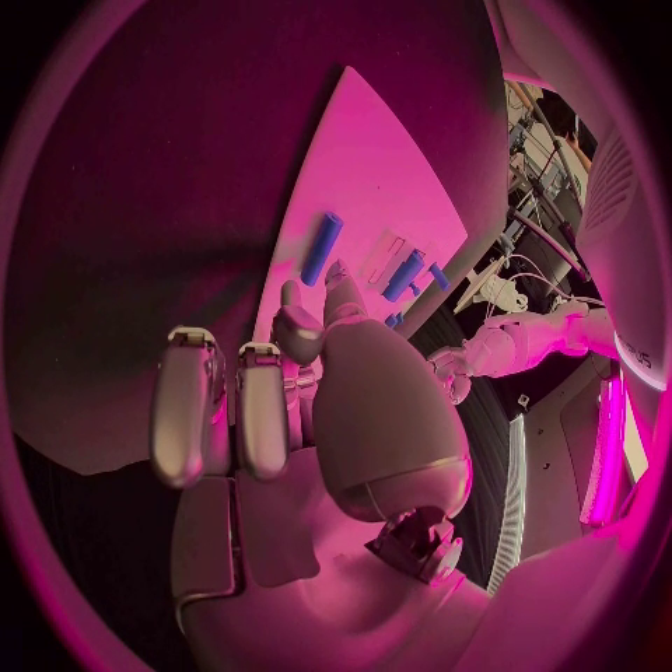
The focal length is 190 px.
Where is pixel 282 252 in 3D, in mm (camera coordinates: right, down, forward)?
(-36, -48, 130)

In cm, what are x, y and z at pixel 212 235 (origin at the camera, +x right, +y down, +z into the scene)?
(-7.1, -4.8, 9.4)

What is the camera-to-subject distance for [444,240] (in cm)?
26.0

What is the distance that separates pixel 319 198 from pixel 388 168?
0.194ft

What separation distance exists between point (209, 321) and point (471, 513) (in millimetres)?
1634

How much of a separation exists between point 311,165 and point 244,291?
91 mm

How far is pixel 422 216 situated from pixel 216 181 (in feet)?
0.661

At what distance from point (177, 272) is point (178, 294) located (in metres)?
0.016

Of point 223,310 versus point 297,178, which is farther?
point 223,310

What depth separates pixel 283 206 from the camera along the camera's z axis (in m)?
0.108

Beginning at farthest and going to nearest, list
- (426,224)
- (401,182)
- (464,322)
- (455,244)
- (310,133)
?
1. (464,322)
2. (455,244)
3. (426,224)
4. (401,182)
5. (310,133)

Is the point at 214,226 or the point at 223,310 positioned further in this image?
the point at 223,310

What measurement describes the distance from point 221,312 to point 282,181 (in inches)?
3.77

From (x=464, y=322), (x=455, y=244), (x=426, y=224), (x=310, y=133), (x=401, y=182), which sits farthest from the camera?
(x=464, y=322)

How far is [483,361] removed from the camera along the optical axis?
12.89 inches

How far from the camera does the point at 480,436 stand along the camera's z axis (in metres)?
1.329

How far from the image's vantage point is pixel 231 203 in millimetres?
88

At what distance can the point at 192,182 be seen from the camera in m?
0.067

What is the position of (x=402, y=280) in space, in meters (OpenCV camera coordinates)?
(0.086, -0.053, 0.213)

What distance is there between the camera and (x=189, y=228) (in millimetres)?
83

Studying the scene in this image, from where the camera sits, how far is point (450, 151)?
0.131 metres

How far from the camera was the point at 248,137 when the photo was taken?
0.223ft

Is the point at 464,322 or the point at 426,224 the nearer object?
the point at 426,224
